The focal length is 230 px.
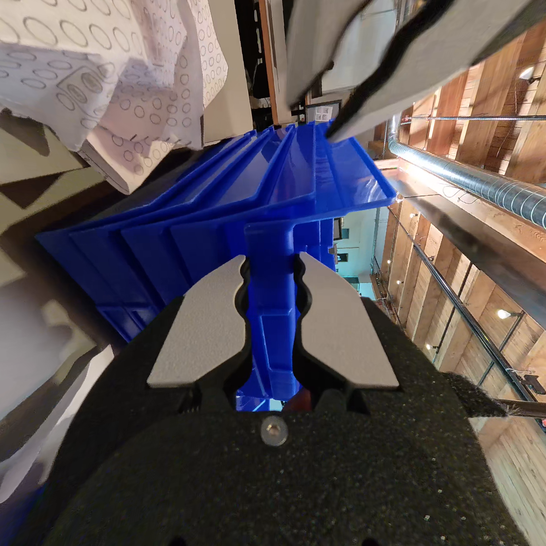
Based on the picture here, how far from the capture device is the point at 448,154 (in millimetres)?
4369

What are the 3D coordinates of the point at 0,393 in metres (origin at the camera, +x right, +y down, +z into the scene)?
(-0.170, 0.075, 0.143)

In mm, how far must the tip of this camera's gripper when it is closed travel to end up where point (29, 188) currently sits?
168

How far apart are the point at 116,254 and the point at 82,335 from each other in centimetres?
10.5

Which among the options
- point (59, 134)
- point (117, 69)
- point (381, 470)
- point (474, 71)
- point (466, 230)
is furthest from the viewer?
point (474, 71)

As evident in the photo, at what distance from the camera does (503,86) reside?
305.6 cm

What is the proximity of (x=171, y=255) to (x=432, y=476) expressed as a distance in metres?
0.137

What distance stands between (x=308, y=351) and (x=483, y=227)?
3.720m

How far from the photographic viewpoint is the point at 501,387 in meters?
3.267

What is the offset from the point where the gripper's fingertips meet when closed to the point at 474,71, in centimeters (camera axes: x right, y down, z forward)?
(299.8, -299.2, 326.9)

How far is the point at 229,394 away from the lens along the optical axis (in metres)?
0.074

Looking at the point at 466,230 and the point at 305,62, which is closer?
the point at 305,62

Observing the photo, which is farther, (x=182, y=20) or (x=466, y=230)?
(x=466, y=230)

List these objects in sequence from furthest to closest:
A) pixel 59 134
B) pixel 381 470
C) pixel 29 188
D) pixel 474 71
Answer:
pixel 474 71 > pixel 29 188 > pixel 59 134 > pixel 381 470

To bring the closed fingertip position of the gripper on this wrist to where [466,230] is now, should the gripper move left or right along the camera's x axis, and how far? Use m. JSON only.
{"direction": "right", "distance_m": 2.315}

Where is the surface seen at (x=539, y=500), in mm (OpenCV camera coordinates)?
(3240, 2760, 2781)

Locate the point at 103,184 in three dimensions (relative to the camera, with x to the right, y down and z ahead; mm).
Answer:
(-136, -71, 184)

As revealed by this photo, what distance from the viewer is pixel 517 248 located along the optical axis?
7.451 ft

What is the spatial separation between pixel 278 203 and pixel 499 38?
97 millimetres

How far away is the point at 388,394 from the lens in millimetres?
61

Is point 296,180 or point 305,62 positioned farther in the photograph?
point 296,180

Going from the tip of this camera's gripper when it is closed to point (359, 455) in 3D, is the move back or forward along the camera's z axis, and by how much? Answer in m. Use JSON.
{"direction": "back", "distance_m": 0.098}

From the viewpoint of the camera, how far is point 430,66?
8.7cm

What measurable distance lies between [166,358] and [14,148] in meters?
0.115

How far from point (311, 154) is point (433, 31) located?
0.101 m

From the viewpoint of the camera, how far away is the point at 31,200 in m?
0.154

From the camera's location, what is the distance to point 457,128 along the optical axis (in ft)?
13.268
